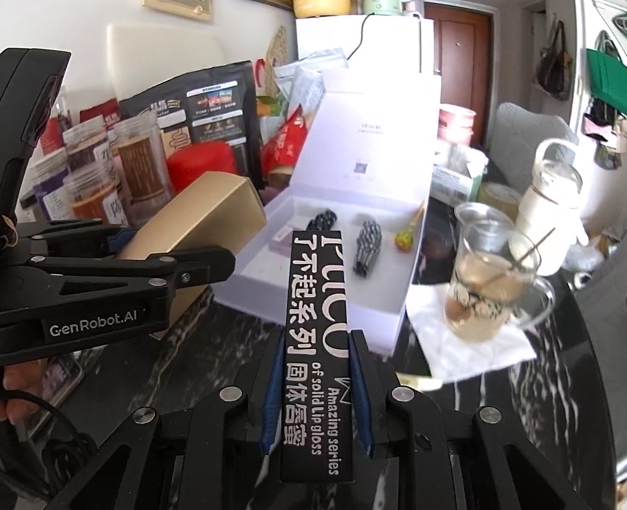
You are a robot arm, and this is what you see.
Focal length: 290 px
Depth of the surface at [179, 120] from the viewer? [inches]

16.2

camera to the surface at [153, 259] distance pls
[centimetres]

11.4

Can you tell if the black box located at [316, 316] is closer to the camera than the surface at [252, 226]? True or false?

True.

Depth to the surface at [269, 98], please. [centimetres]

64.7

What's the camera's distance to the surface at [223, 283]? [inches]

12.6

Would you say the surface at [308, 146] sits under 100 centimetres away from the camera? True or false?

True.

